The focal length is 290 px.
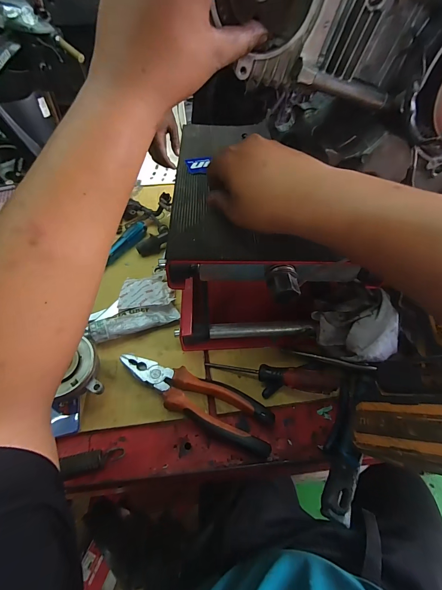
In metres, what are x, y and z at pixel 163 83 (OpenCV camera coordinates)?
(-0.040, -0.148, 0.202)

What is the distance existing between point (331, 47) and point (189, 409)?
0.367 metres

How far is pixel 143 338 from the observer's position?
40.6cm

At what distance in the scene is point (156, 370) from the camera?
1.164ft

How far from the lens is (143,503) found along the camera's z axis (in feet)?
2.648

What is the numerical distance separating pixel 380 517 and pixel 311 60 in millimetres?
694

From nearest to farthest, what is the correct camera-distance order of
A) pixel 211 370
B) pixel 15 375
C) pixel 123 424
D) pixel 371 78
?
1. pixel 15 375
2. pixel 371 78
3. pixel 123 424
4. pixel 211 370

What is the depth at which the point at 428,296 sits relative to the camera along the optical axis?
185 mm

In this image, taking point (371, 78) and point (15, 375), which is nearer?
point (15, 375)

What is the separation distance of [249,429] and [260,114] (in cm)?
68.3

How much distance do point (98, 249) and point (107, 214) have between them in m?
0.026

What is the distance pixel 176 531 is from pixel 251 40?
1.027 meters

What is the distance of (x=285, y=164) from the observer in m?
0.223

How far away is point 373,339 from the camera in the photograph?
1.062 ft

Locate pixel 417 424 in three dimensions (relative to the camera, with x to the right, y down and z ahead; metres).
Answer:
(0.159, 0.104, 0.233)

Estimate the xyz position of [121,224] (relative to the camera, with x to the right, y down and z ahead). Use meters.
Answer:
(-0.198, -0.140, 0.574)

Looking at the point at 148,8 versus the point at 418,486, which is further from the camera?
the point at 418,486

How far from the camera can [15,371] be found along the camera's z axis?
0.177 metres

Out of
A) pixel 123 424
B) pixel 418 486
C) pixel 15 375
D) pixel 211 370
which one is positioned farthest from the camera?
pixel 418 486

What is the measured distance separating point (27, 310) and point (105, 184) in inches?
3.84

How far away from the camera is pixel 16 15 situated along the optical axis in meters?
1.221

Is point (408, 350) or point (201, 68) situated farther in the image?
point (408, 350)

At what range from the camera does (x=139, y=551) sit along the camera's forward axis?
76.0 centimetres
